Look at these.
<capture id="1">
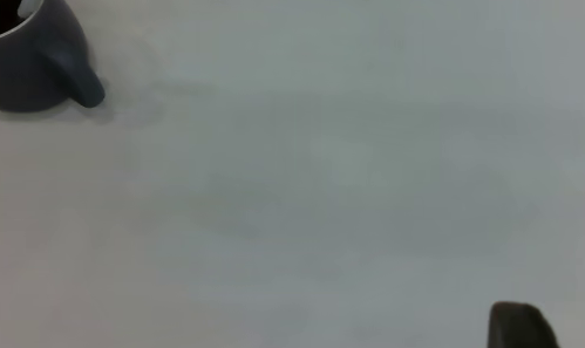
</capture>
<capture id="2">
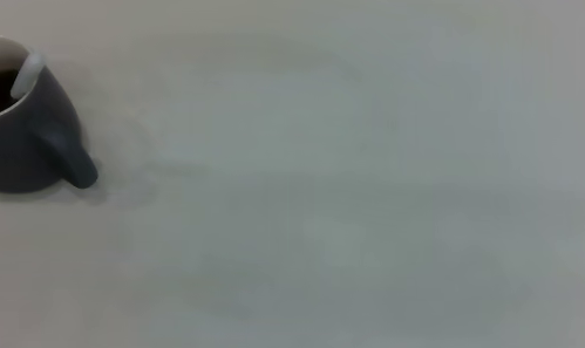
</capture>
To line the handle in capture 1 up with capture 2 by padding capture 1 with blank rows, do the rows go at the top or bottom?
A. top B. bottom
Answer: A
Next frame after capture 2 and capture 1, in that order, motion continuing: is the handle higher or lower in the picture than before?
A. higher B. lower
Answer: A
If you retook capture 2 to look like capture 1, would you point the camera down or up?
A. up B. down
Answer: B
